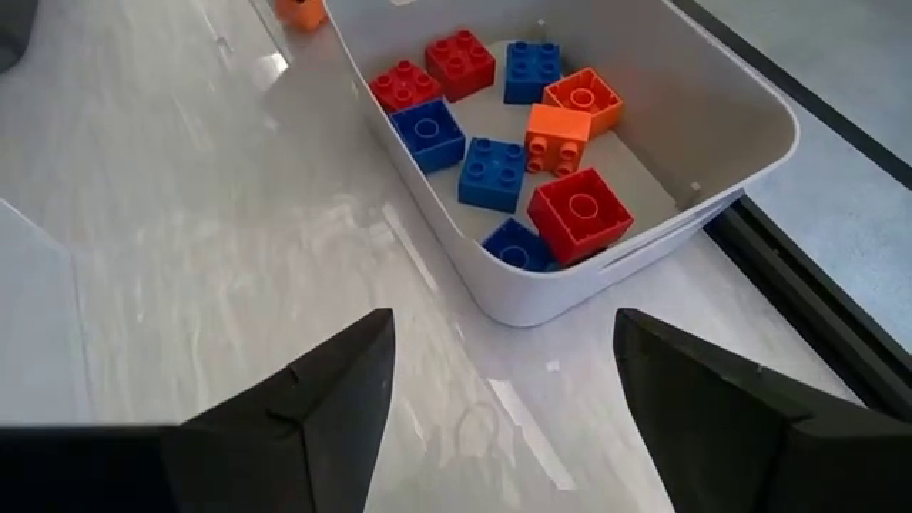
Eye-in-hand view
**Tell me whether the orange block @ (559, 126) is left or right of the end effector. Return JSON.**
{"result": "right"}

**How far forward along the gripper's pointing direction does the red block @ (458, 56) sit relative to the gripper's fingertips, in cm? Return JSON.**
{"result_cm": 20.3}

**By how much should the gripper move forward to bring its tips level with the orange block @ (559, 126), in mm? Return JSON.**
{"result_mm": 152}

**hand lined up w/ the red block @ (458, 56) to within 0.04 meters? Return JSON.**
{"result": false}

